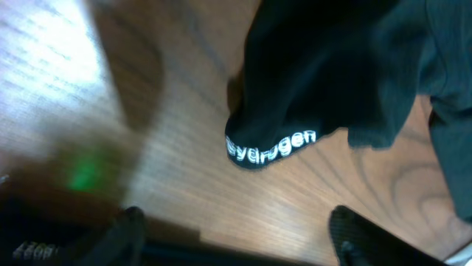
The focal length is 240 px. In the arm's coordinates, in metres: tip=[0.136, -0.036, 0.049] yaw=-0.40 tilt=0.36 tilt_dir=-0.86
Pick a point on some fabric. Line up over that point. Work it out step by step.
Fabric: at (344, 56)
Going straight down, the gripper lands at: (203, 132)
Gap right in the picture ≈ 0.075 m
Gap up in the picture ≈ 0.043 m
Picture right, in the arm's axes = (cos(yaw), sin(yaw)) = (cos(-0.40), sin(-0.40)) = (0.921, -0.389)
Picture up, in the arm's axes = (-sin(yaw), cos(yaw)) = (0.389, 0.921)
Move = gap right × picture right + gap up × picture up = 0.075 × (0.921, -0.389) + 0.043 × (0.389, 0.921) = (0.086, 0.010) m
Goal = tip + move = (0.136, -0.036) + (0.086, 0.010) = (0.222, -0.026) m
Distance to move = √(0.086² + 0.010²) = 0.087 m
Lined up before moving (within 0.02 m)? 0.087 ≥ 0.02, so no
